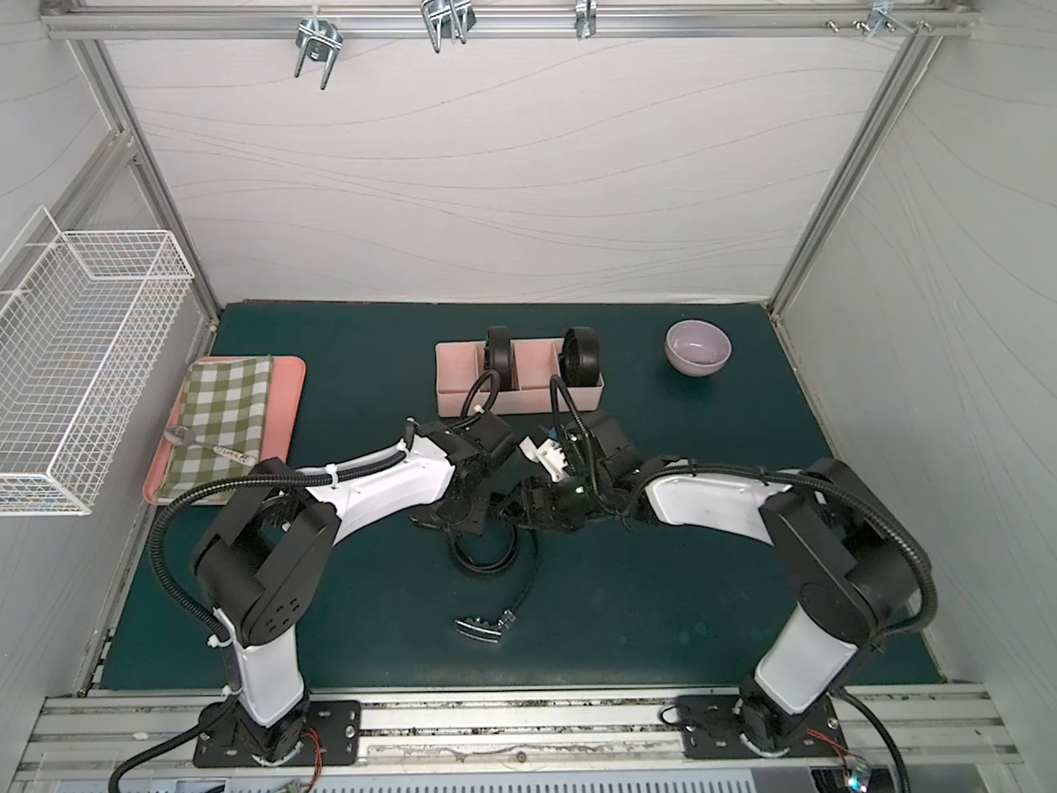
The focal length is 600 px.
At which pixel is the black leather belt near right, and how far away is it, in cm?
(497, 356), 98.5 cm
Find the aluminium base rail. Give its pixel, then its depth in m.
(98, 733), 0.761 m
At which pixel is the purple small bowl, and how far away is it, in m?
(693, 347), 1.138 m
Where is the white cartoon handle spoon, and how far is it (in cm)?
(179, 435), 100.1 cm
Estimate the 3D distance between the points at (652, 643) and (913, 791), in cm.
32.1
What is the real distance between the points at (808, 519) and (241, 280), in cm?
107.5
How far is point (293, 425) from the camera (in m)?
1.047
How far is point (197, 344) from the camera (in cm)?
121.8
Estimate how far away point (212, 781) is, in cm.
73.2
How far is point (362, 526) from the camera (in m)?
0.564
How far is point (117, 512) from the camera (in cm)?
93.8
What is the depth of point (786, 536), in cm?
49.2
